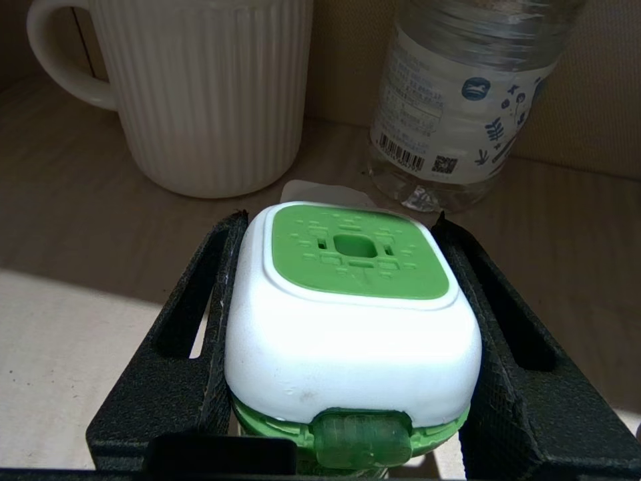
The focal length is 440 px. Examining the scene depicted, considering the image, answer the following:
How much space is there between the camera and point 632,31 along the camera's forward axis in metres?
0.20

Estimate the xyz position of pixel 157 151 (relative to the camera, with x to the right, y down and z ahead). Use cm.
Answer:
(-7.3, -4.0, 19.4)

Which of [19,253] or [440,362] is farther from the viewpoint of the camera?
[19,253]

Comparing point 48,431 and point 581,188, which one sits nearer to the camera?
point 48,431

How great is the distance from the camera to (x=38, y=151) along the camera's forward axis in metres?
0.21

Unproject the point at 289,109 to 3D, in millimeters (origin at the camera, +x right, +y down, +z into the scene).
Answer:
(-14, -61, 204)

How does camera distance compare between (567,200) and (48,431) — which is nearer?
(48,431)

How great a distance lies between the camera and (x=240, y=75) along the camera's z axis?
0.566 feet

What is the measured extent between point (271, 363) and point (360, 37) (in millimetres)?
198

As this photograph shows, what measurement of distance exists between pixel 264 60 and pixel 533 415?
15.3 centimetres

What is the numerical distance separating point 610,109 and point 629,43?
3.6cm

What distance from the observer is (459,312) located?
0.276 feet

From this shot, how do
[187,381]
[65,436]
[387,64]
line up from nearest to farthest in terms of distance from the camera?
[187,381] < [65,436] < [387,64]

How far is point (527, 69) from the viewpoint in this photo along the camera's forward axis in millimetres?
165

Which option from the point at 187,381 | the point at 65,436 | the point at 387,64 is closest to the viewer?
the point at 187,381

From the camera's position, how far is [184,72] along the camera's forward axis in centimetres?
16.5

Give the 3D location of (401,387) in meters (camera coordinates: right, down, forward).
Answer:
(0.014, 0.026, 0.077)

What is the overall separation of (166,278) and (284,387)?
122 mm

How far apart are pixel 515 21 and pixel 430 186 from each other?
0.260ft

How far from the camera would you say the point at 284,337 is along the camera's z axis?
0.07 meters

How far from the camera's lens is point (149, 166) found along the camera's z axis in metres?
0.20

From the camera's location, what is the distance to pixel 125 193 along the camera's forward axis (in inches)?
8.10

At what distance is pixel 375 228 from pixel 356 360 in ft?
0.12
